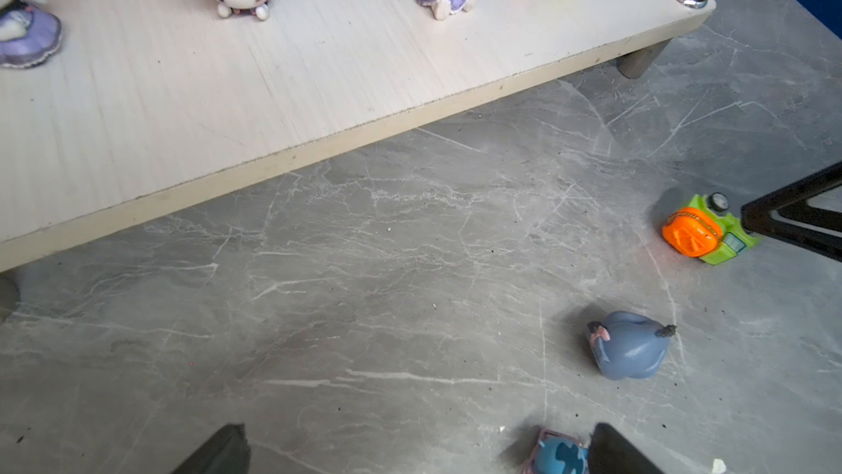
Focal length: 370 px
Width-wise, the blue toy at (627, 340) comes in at 0.04 meters.
